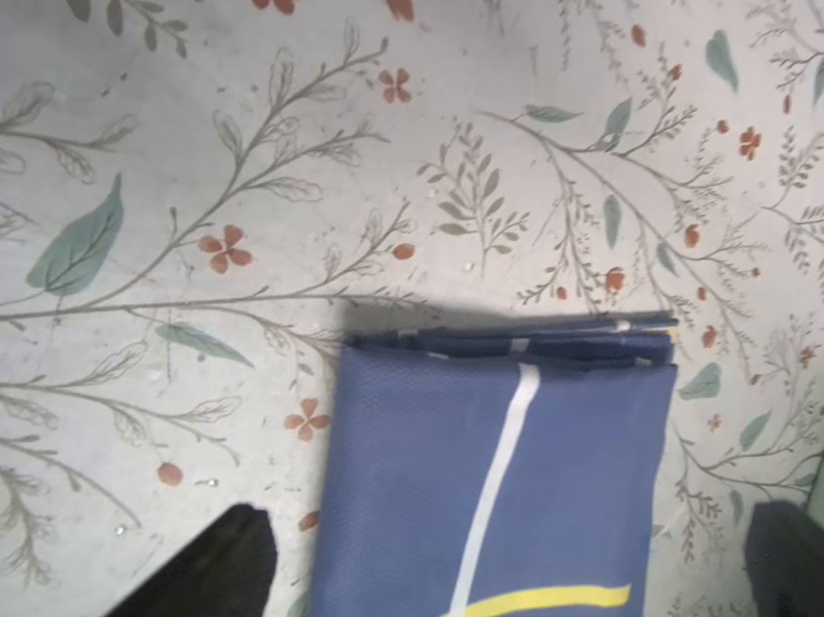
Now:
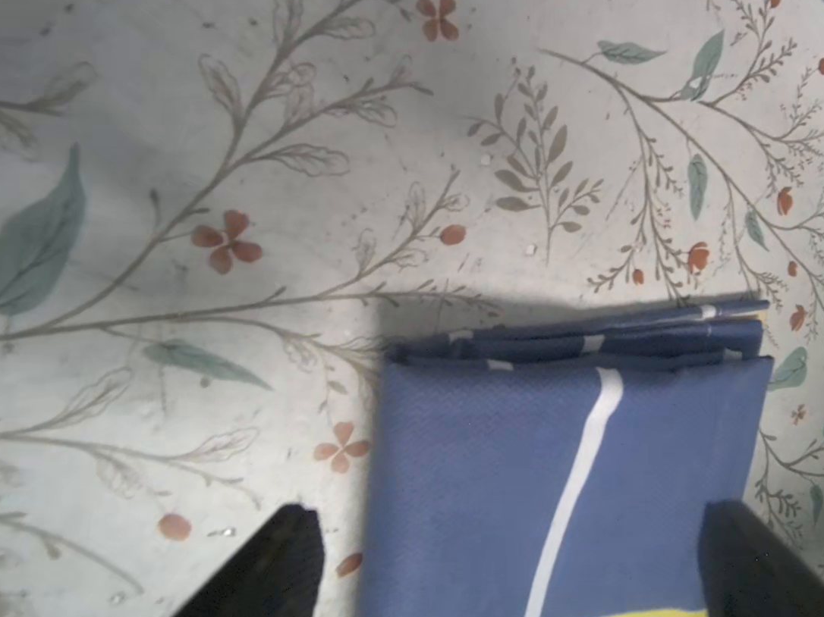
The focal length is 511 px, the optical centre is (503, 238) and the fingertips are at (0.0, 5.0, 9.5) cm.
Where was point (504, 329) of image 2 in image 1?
[444, 330]
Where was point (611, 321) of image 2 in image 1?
[537, 328]
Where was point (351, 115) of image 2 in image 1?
[325, 157]
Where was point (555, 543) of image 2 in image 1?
[485, 512]
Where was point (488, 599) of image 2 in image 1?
[425, 555]
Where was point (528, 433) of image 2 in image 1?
[458, 410]
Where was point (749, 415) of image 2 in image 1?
[657, 414]
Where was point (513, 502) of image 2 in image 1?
[445, 469]
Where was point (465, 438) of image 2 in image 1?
[405, 410]
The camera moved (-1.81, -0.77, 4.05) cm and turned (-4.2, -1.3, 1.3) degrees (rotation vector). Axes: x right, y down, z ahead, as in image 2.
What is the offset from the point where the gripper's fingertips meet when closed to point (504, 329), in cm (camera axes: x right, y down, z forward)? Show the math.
Same point in image 1: (444, 330)
Lens distortion: small
Without the rotation = (444, 330) rotated by (4.2, 1.3, -1.3) degrees = (458, 293)
Disparity in x = 458 - 504 = -46 px
Pixels from centre = 458 - 503 = -45 px
Depth = (focal length × move right - pixels from centre × move ahead) / disparity = (511 × (-1.81) - (-45) × 4.05) / (-46) = (-924.91 - (-182.25)) / (-46) = -742.66 / (-46) = 16.1 cm
Right of the camera ≈ 0.0 cm
Down from the camera ≈ 2.7 cm
From the fingertips = (right, down, depth) - fingertips = (0.0, 2.7, 16.1) - (0.0, 5.0, 9.5) = (0.0, -2.3, 6.6) cm
Between the fingers? no
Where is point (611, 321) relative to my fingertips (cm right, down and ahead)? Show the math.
Same point in image 1: (537, 328)
Lens distortion: small
Without the rotation = (537, 328) rotated by (4.2, 1.3, -1.3) degrees = (550, 289)
Disparity in x = 550 - 611 = -61 px
Pixels from centre = 550 - 503 = 47 px
Depth = (focal length × move right - pixels from centre × move ahead) / disparity = (511 × (-1.81) - 47 × 4.05) / (-61) = (-924.91 - 190.35) / (-61) = -1115.26 / (-61) = 18.3 cm
Right of the camera ≈ 3.9 cm
Down from the camera ≈ 2.8 cm
From the fingertips = (right, down, depth) - fingertips = (3.9, 2.8, 18.3) - (0.0, 5.0, 9.5) = (3.9, -2.2, 8.8) cm
Between the fingers? no
